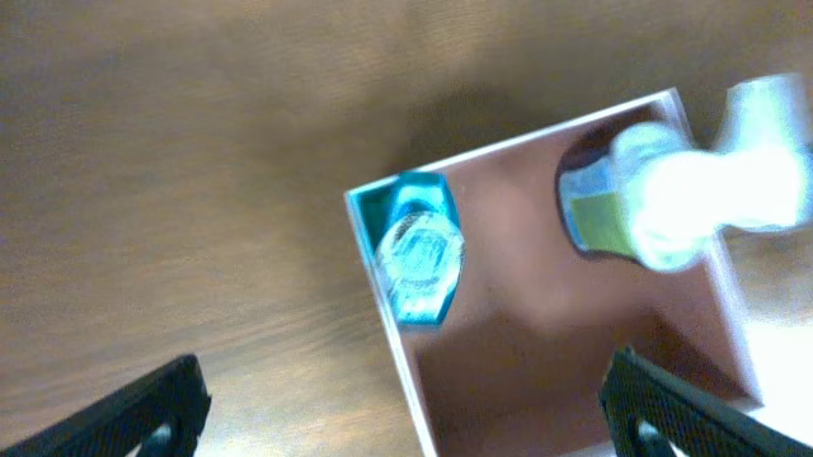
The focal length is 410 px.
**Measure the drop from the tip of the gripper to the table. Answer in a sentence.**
The tips are 23.6 cm up.

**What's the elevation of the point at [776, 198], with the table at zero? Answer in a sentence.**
Its height is 16.6 cm.

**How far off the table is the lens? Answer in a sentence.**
The camera is at 33.2 cm.

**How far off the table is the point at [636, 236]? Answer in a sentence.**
It's 10.3 cm up.

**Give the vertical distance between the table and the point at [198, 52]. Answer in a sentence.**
Its height is 0.0 cm.

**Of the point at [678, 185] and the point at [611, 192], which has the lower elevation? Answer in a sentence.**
The point at [611, 192] is lower.

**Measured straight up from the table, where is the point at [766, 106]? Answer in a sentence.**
It's 17.0 cm up.

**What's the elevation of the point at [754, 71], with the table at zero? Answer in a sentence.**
It's 0.0 cm up.

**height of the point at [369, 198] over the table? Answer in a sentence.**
Its height is 8.8 cm.

